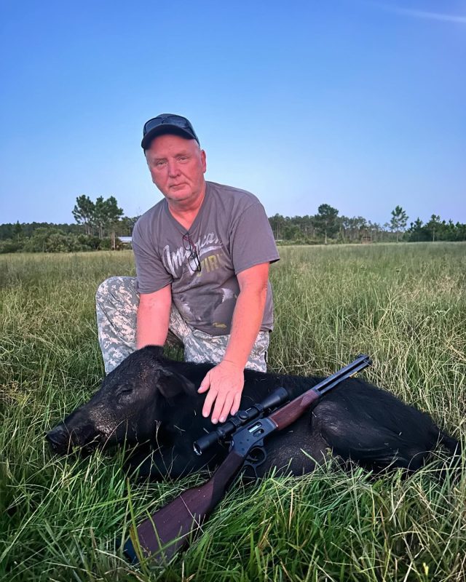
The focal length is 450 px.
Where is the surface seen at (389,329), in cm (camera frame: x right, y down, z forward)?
(141, 34, 406)

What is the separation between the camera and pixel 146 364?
2641mm

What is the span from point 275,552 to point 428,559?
54cm

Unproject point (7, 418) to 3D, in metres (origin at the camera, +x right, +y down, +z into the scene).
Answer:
(-1.27, 0.72, 2.54)

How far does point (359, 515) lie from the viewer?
1.81m

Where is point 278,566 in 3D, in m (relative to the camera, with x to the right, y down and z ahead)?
(0.16, 0.94, 1.54)

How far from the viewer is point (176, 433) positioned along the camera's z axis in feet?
8.38

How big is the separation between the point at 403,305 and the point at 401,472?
2997 mm

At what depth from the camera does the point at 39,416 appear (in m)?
2.70

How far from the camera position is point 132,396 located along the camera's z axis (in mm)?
2523

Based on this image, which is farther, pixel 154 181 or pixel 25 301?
pixel 25 301

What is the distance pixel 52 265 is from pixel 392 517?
958 centimetres

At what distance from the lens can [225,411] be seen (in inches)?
93.2

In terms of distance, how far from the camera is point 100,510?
6.40ft

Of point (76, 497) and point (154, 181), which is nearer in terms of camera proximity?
point (76, 497)

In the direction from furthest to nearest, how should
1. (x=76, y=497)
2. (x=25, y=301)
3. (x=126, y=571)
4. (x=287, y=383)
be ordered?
(x=25, y=301) > (x=287, y=383) > (x=76, y=497) > (x=126, y=571)

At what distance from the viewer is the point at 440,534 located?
1.72 m

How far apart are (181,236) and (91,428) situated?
1.50 metres

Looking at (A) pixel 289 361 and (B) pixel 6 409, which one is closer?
(B) pixel 6 409

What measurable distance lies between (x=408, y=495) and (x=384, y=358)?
1.83 m

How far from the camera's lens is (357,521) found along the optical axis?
1.86m

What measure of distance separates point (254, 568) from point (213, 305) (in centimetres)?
208

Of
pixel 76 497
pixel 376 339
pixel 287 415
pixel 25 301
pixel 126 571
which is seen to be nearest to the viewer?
pixel 126 571
